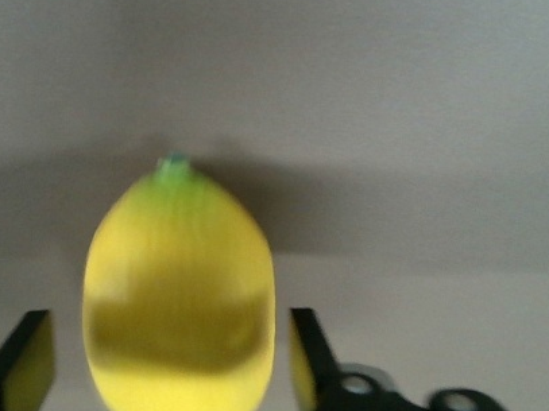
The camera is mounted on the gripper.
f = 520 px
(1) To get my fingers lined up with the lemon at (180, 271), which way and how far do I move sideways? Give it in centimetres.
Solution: 0.3 centimeters right.
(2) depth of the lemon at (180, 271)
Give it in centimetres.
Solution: 15.4 centimeters.
